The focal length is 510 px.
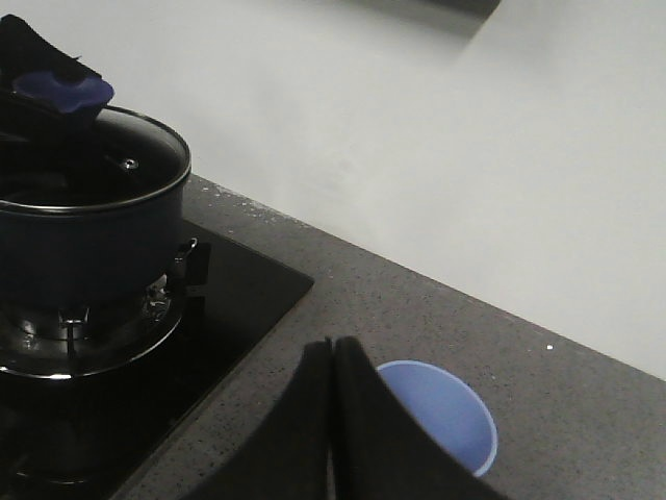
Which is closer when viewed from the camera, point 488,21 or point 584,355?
point 488,21

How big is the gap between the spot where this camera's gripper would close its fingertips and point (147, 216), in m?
0.270

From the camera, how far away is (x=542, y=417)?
0.459 meters

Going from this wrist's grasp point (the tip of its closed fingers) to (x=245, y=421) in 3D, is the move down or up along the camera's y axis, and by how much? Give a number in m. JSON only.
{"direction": "down", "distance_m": 0.107}

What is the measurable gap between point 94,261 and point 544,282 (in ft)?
1.405

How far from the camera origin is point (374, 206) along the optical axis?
1.923 ft

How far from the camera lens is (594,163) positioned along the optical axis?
1.534 feet

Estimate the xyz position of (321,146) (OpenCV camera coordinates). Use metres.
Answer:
(-0.010, -0.104, 0.583)

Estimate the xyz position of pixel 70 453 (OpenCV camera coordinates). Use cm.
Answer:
(-17.0, 14.1, 33.8)

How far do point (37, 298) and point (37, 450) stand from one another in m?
0.098

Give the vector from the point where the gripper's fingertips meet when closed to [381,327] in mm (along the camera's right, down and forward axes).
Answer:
(48, 57, 395)

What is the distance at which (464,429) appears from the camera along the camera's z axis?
12.42 inches

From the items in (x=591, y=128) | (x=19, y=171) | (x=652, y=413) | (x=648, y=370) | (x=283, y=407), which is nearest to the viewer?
(x=283, y=407)

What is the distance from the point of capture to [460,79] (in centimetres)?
48.7

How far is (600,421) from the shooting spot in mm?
470

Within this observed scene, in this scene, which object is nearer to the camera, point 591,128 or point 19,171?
point 19,171

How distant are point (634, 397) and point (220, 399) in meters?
0.397

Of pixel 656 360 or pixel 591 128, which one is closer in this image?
pixel 591 128

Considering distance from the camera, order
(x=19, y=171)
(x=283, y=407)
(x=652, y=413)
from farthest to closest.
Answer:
(x=652, y=413), (x=19, y=171), (x=283, y=407)

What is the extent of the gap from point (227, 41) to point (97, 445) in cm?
43.1

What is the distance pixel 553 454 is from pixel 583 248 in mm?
195

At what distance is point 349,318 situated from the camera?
51.2cm

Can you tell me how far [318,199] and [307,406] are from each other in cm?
53.8

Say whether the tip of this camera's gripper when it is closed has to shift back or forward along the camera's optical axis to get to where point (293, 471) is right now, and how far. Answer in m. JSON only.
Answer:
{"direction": "back", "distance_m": 0.051}

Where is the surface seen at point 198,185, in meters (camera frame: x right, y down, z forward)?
(-0.168, -0.066, 0.655)

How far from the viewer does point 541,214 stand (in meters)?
0.507

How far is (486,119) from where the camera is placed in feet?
1.613
